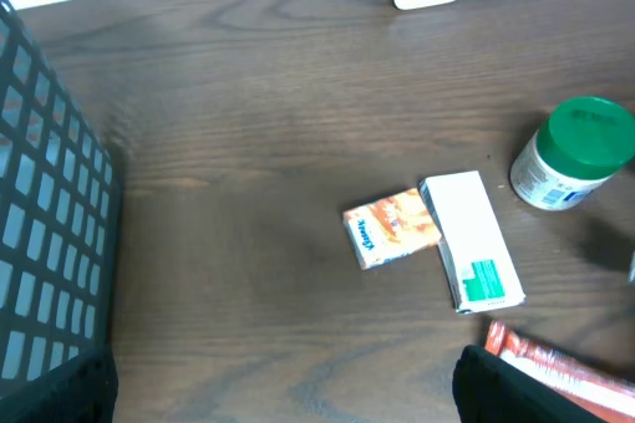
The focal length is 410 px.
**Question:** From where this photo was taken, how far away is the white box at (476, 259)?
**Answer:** roughly 14 inches

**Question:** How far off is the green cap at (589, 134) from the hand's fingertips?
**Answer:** roughly 13 inches

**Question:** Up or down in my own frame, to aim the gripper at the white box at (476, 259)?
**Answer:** down

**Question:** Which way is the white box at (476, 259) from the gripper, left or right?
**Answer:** right

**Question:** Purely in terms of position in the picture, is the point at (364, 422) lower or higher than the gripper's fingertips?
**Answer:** lower

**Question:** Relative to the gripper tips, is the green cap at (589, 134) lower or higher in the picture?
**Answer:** higher

